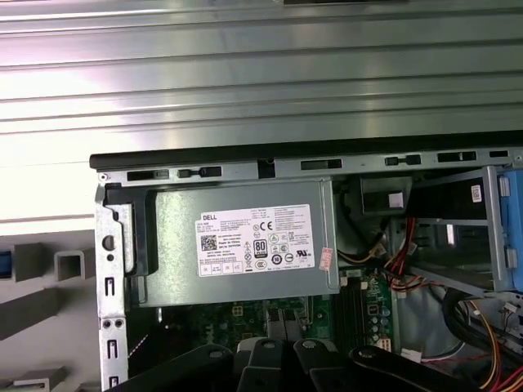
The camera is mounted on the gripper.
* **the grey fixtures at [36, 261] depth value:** 350 millimetres
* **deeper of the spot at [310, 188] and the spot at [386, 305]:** the spot at [386, 305]
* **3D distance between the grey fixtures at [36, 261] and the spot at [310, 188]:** 317 millimetres
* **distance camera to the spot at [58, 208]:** 369 millimetres
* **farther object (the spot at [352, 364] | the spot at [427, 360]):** the spot at [427, 360]
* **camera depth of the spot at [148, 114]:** 377 millimetres
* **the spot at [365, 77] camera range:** 388 millimetres
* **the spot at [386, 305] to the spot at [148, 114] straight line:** 350 millimetres
